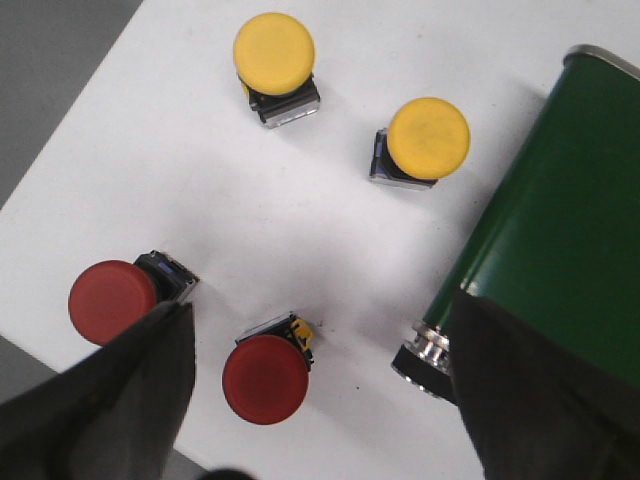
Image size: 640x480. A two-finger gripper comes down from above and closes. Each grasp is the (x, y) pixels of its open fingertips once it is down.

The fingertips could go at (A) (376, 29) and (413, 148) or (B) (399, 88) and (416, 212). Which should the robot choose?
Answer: B

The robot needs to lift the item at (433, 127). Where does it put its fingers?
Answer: [[375, 109], [459, 192]]

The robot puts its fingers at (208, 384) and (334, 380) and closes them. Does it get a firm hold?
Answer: Yes

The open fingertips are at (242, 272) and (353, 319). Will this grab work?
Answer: No

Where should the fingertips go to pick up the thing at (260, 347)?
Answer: [[214, 343], [328, 387]]

